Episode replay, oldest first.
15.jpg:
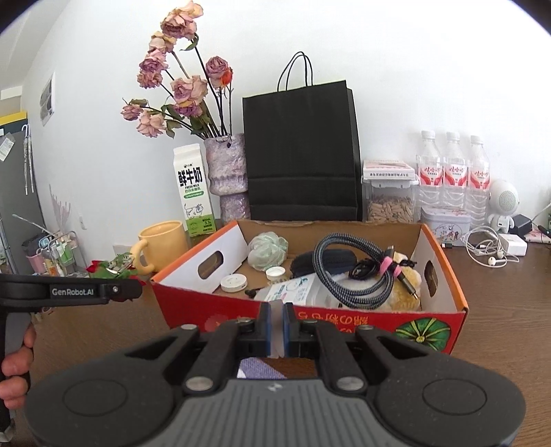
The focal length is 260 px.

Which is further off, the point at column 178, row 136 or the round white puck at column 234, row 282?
the point at column 178, row 136
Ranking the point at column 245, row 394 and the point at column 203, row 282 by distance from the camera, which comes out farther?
the point at column 203, row 282
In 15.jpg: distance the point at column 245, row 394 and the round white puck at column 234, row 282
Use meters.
around 0.333 m
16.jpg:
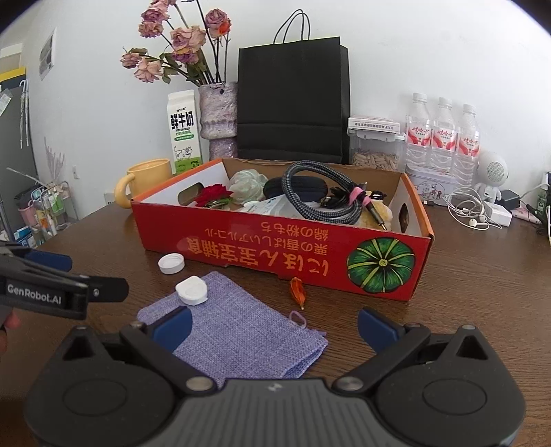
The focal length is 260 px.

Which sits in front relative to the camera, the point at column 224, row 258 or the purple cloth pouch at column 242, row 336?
the purple cloth pouch at column 242, row 336
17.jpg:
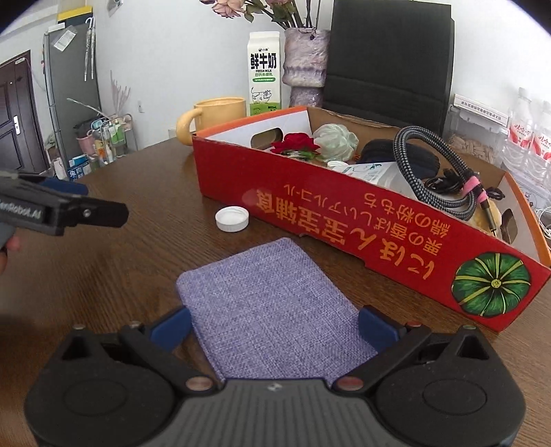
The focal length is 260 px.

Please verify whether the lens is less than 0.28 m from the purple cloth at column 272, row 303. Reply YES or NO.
YES
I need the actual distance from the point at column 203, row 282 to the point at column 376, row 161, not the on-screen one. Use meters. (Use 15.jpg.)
around 0.428 m
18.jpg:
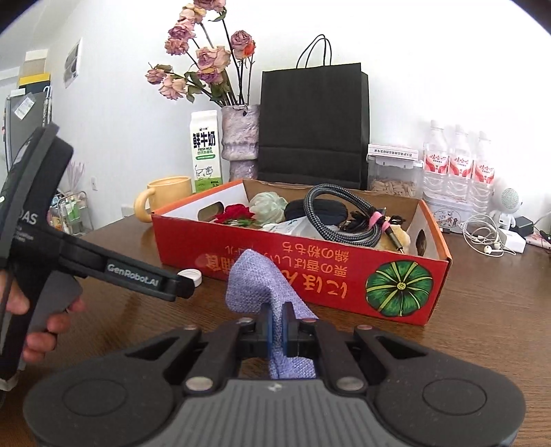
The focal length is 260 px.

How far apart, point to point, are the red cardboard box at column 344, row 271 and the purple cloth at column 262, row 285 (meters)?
around 0.088 m
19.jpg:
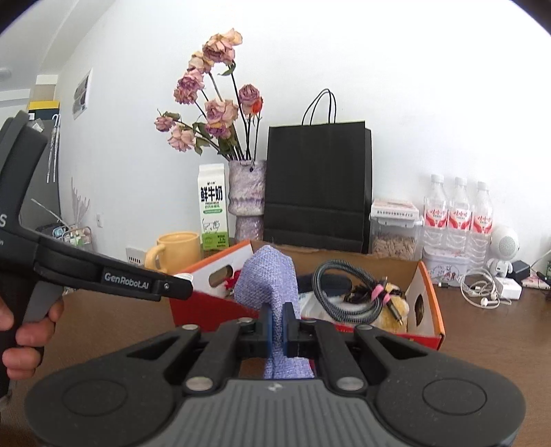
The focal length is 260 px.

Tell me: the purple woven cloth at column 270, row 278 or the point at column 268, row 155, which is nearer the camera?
the purple woven cloth at column 270, row 278
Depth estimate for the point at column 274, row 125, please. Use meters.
around 0.692 m
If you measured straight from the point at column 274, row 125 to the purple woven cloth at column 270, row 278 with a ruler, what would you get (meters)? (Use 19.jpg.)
around 0.654 m
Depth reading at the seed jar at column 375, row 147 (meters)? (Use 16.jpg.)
around 0.460 m
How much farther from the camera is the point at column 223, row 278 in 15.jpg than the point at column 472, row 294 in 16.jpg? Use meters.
0.175 m
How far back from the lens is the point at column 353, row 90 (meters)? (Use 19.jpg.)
around 0.561 m
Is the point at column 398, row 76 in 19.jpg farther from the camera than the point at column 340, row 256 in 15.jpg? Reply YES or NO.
YES
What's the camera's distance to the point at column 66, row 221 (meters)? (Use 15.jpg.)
around 1.422 m
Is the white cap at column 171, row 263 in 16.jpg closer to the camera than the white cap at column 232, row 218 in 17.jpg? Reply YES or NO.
NO
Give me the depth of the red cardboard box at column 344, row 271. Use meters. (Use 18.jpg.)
around 0.214 m
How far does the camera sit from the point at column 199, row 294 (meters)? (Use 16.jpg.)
around 0.218 m
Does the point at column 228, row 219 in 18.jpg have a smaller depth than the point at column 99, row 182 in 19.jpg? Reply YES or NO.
YES
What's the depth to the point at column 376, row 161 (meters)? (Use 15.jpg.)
around 0.506 m
